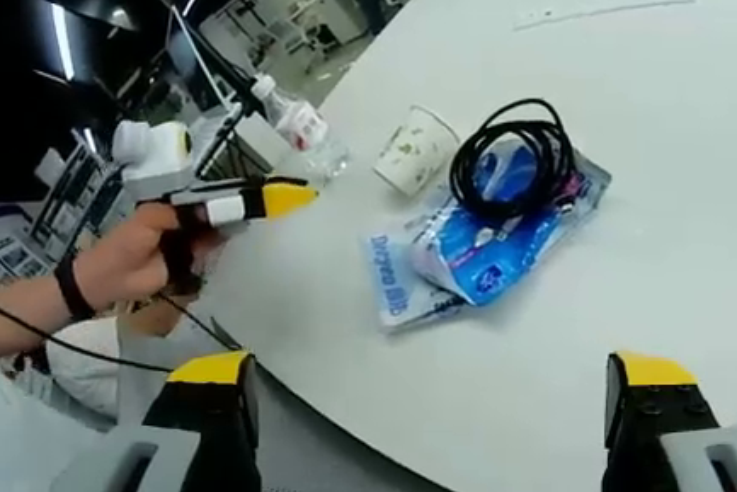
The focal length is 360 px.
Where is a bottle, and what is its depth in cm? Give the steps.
Position in the image: (297, 121)
Edge pixels: (283, 136), (318, 111)
Size in pixels = √((318 − 283)² + (136 − 111)²) = 43 px
Actual size ≈ 5.8 cm
Distance = focal length × actual size ÷ size in pixels = 360 × 5.8 ÷ 43 = 48.6 cm
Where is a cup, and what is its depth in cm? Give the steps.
Position in the image: (422, 143)
Edge pixels: (395, 186), (440, 118)
Size in pixels = √((440 − 395)² + (186 − 118)²) = 82 px
Actual size ≈ 8.2 cm
Distance = focal length × actual size ÷ size in pixels = 360 × 8.2 ÷ 82 = 36.0 cm
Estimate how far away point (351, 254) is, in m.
0.387
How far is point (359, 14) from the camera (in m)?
3.824
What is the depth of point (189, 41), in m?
0.521
